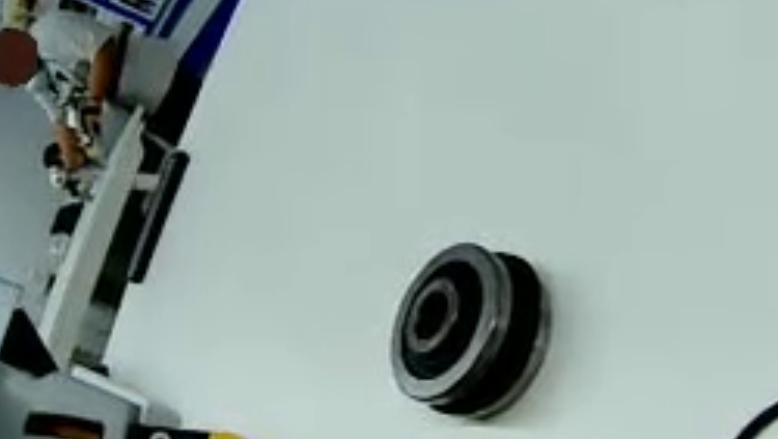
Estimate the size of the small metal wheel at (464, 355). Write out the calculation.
Actual size ≈ 4.0 cm
Edge pixels: (448, 413), (494, 252)
Size in the image = √((494 − 448)² + (413 − 252)²) = 167 px
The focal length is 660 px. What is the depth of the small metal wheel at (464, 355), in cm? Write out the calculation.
Distance = focal length × actual size ÷ size in the image = 660 × 4.0 ÷ 167 = 15.8 cm
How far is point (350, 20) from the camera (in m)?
0.390
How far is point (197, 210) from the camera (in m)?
0.568
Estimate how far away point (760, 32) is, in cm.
11.9
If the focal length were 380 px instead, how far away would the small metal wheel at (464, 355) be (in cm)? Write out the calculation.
Distance = focal length × actual size ÷ size in the image = 380 × 4.0 ÷ 167 = 9.1 cm
